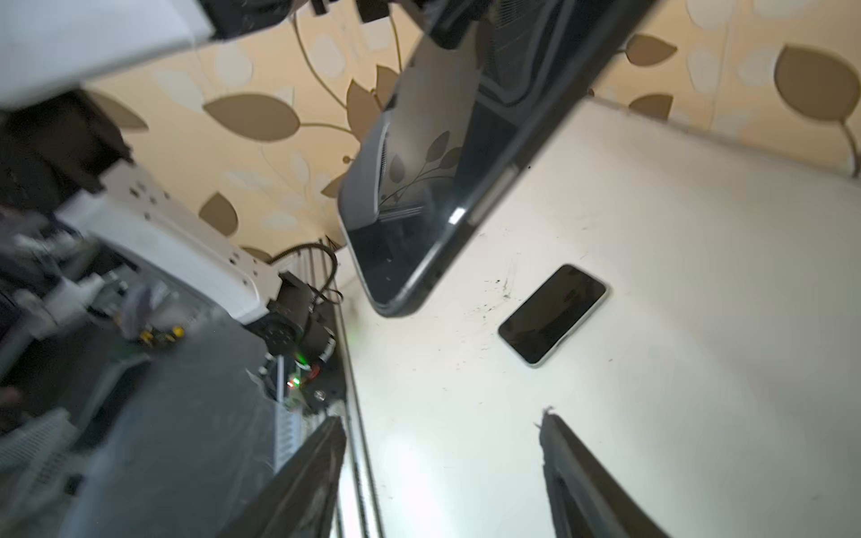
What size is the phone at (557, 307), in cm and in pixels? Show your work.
True size: about 14.6 cm
Opposite edges: (514, 350), (590, 275)
Size in pixels = sqrt((590 - 514)^2 + (350 - 275)^2) = 107 px
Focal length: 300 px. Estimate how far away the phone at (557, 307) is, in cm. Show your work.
Depth = focal length * true size / size in pixels = 300 * 14.6 / 107 = 40.9 cm
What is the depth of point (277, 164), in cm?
62.1
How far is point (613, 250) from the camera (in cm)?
44.8
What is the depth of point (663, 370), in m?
0.332
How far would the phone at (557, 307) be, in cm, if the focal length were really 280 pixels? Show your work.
Depth = focal length * true size / size in pixels = 280 * 14.6 / 107 = 38.2 cm
